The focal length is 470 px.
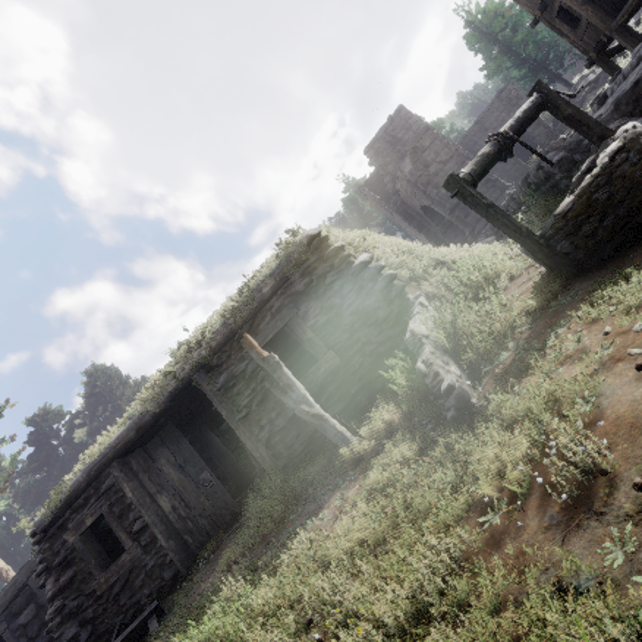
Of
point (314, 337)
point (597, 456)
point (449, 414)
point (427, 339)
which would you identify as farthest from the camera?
point (314, 337)

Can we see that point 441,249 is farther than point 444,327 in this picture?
Yes

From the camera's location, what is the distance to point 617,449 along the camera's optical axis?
283 cm

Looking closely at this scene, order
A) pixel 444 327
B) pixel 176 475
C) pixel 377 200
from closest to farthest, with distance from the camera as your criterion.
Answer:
pixel 444 327
pixel 176 475
pixel 377 200

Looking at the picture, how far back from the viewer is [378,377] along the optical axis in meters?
7.94

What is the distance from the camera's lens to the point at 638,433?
2784mm

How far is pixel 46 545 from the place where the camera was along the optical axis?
10412 mm

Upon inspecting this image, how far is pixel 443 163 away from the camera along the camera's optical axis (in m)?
22.5

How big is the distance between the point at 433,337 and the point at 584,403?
2.53 metres

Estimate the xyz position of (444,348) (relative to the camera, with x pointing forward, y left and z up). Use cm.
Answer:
(569, -152, -30)

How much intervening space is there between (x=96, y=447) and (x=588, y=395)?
9.57m

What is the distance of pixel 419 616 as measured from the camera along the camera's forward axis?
3.14 m

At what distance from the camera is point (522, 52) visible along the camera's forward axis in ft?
104

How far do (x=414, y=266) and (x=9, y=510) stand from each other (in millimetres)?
52846

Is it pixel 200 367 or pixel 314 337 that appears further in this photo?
pixel 200 367

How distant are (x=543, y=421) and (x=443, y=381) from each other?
1.37 metres

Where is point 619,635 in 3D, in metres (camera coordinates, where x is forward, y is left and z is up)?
(1.92, -1.16, -1.20)

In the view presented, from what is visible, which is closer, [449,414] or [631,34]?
[449,414]

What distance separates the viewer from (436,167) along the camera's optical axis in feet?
74.2

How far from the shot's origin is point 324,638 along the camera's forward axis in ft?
12.7

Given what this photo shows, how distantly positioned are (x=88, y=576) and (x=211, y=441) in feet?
11.0

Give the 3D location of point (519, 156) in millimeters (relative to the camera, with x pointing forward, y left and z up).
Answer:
(32326, -14614, 12165)

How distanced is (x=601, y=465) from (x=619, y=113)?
801 centimetres
